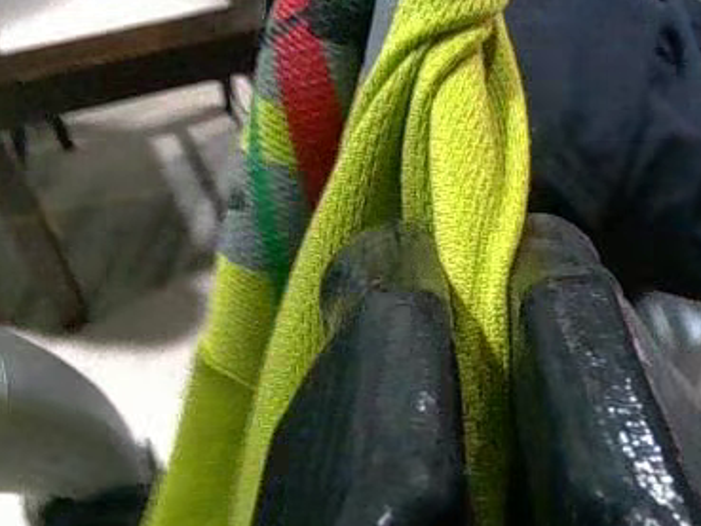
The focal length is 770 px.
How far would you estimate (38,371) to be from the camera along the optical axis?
1.644ft

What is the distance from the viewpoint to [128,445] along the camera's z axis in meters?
0.608

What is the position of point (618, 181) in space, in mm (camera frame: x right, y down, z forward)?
(178, -54, 497)

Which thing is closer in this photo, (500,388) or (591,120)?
(500,388)

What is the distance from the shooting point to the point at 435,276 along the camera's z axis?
0.075m

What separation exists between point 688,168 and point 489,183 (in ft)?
1.501

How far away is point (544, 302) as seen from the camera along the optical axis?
0.070m

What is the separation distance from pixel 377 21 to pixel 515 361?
5.8cm

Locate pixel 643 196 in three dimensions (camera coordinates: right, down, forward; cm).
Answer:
(19.5, -4.4, 49.8)

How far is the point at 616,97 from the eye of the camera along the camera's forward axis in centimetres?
50.4

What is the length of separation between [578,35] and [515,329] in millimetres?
499

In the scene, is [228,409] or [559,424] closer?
[559,424]

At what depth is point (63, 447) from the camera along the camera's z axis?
1.699ft

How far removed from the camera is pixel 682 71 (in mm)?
529

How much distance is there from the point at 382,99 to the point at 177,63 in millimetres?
872

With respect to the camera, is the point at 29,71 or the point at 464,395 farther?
the point at 29,71

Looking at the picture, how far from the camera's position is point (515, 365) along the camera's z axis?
0.237ft

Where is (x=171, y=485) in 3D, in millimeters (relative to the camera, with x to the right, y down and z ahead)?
(-31, 39, 143)

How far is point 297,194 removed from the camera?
129 millimetres

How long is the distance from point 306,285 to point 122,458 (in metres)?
0.524

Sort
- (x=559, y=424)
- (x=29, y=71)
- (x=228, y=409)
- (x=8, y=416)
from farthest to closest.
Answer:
(x=29, y=71) → (x=8, y=416) → (x=228, y=409) → (x=559, y=424)

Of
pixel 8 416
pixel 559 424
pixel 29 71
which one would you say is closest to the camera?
pixel 559 424
